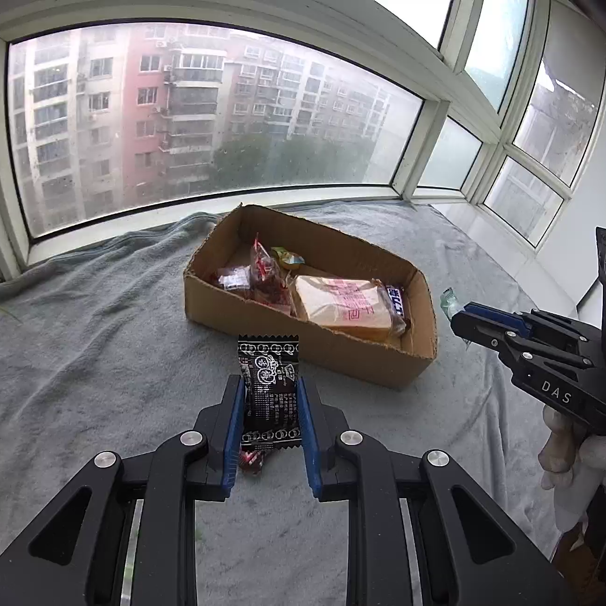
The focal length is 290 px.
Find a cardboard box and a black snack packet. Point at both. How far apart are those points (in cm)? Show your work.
Cardboard box: pixel (329, 251), depth ≈ 37.2 cm
Black snack packet: pixel (270, 361), depth ≈ 12.3 cm
Difference in the image plane ≈ 12.7 cm
Depth difference = 37.2 - 12.3 = 24.9 cm
Total distance = √(difference in the image plane² + depth difference²) = √(12.7² + 24.9²) = 28.0 cm
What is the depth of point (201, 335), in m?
0.279
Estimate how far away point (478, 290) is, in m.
0.473
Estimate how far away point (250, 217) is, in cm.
36.6
